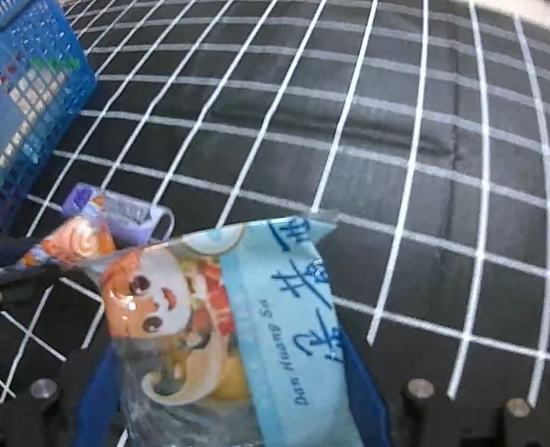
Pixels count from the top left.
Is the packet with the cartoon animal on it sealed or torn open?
It looks sealed
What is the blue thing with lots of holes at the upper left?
A plastic basket
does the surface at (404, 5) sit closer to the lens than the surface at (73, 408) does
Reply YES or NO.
NO
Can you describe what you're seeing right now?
A packaged snack with a cartoon animal on its wrapper is at my gripper, above a black surface with a white grid, with a blue basket, a purple item and a small orange packet off to the left.
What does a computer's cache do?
It keeps frequently used data close at hand so it can be fetched more quickly.
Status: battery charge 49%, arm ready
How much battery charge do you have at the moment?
My battery charge is at 49%.
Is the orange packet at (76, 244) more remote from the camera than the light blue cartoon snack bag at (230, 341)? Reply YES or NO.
YES
